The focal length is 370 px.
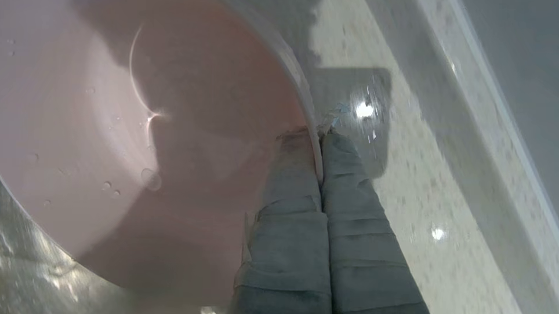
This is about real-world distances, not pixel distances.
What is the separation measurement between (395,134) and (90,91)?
157 mm

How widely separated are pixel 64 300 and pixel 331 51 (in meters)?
0.38

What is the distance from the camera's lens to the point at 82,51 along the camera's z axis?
0.15m

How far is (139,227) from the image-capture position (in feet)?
0.59

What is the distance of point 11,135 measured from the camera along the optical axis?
0.483ft

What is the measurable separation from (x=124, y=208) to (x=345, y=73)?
0.13m

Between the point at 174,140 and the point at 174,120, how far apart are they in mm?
10

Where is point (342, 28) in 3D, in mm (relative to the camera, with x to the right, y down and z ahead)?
(33, -68, 198)

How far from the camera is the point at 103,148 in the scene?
0.571 ft

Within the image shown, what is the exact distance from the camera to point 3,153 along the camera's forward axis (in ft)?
0.48

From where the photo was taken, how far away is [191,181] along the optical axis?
7.29 inches

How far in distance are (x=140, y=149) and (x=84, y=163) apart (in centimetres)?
2.5

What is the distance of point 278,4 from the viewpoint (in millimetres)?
196

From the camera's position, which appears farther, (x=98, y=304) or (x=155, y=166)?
(x=98, y=304)

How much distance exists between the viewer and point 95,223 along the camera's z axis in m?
0.17

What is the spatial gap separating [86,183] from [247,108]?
0.270 feet

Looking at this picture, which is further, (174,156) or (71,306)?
(71,306)

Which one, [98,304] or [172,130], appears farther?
[98,304]

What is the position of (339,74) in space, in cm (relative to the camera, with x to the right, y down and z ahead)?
(3.2, -4.5, 20.3)

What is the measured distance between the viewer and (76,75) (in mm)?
157

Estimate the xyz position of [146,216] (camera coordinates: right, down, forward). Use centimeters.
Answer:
(-6.5, 3.0, 18.3)
